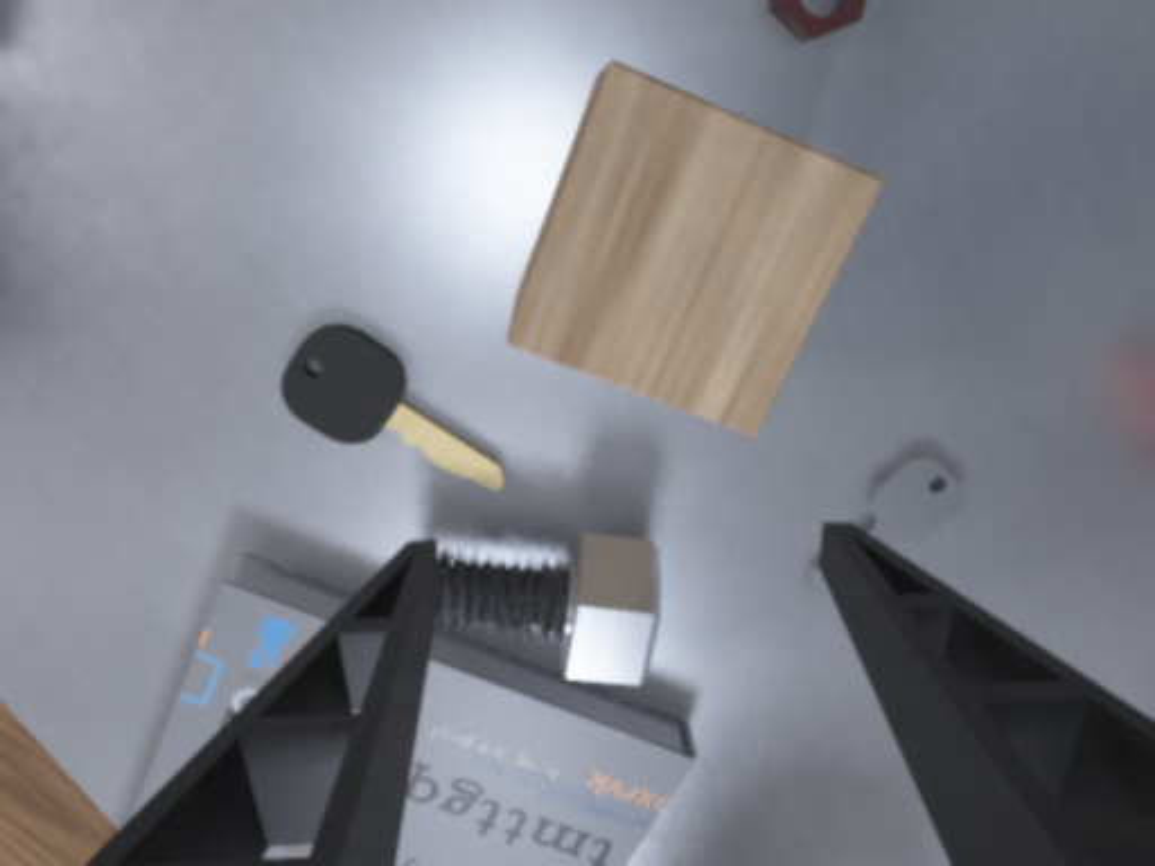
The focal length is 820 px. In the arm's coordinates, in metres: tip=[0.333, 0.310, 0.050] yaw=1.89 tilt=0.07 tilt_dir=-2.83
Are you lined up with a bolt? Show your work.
Bolt: at (569, 603)
Spot straight below the gripper: (609, 433)
Offset right in the picture ≈ -0.011 m
Offset up in the picture ≈ -0.030 m
Picture right, in the arm's axes = (cos(yaw), sin(yaw)) = (cos(1.89), sin(1.89)) = (-0.314, 0.949)
Picture up, in the arm's axes = (-sin(yaw), cos(yaw)) = (-0.949, -0.314)
Move = offset right × picture right + offset up × picture up = -0.011 × (-0.314, 0.949) + (-0.030) × (-0.949, -0.314) = (0.032, -0.001) m
Goal = tip + move = (0.333, 0.310) + (0.032, -0.001) = (0.365, 0.309) m
Distance to move = √(0.032² + (-0.001)²) = 0.032 m
Lined up (within 0.02 m)? 0.032 ≥ 0.02, so no
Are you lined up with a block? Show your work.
Block: at (686, 249)
Spot straight below the gripper: (609, 433)
Offset right in the picture ≈ 0.010 m
Offset up in the picture ≈ 0.048 m
Picture right, in the arm's axes = (cos(yaw), sin(yaw)) = (cos(1.89), sin(1.89)) = (-0.314, 0.949)
Picture up, in the arm's axes = (-sin(yaw), cos(yaw)) = (-0.949, -0.314)
Move = offset right × picture right + offset up × picture up = 0.010 × (-0.314, 0.949) + 0.048 × (-0.949, -0.314) = (-0.049, -0.006) m
Goal = tip + move = (0.333, 0.310) + (-0.049, -0.006) = (0.284, 0.304) m
Distance to move = √((-0.049)² + (-0.006)²) = 0.049 m
Lined up (within 0.02 m)? 0.049 ≥ 0.02, so no
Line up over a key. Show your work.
Key: at (371, 400)
Spot straight below the gripper: (609, 433)
Offset right in the picture ≈ -0.053 m
Offset up in the picture ≈ 0.012 m
Picture right, in the arm's axes = (cos(yaw), sin(yaw)) = (cos(1.89), sin(1.89)) = (-0.314, 0.949)
Picture up, in the arm's axes = (-sin(yaw), cos(yaw)) = (-0.949, -0.314)
Move = offset right × picture right + offset up × picture up = -0.053 × (-0.314, 0.949) + 0.012 × (-0.949, -0.314) = (0.005, -0.054) m
Goal = tip + move = (0.333, 0.310) + (0.005, -0.054) = (0.338, 0.256) m
Distance to move = √(0.005² + (-0.054)²) = 0.054 m
Lined up before moving (within 0.02 m)? 0.054 ≥ 0.02, so no
